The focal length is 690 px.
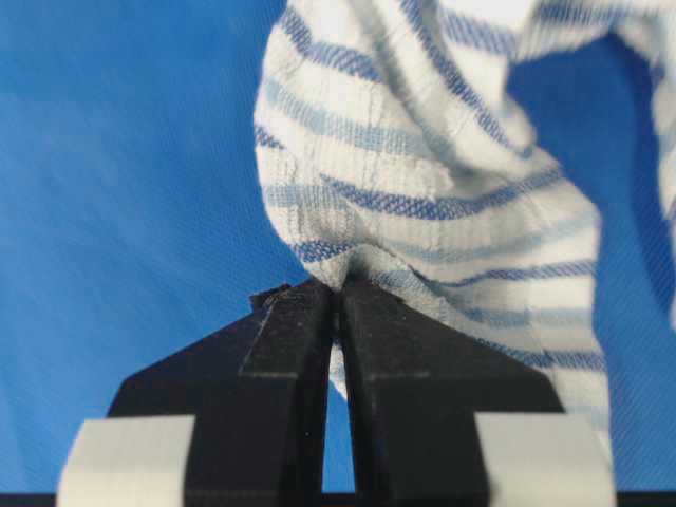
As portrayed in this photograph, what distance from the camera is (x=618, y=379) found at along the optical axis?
6.59 inches

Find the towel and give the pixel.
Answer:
[423, 210]

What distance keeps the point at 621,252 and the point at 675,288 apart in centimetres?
1.5

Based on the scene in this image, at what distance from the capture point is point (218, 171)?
17.7 centimetres

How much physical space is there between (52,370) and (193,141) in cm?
7.2

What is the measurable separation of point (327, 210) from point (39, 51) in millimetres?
87

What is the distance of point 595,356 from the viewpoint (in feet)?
0.551

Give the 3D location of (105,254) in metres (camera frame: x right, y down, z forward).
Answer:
(-0.060, -0.002, 0.181)

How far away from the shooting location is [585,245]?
16.4 centimetres

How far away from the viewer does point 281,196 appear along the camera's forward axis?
0.525 feet

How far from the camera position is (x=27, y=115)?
0.177 m

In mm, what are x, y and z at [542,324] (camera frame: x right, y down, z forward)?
(51, 15, 167)

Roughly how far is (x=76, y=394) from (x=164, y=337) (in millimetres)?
28

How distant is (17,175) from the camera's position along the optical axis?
0.586ft

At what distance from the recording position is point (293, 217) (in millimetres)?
158
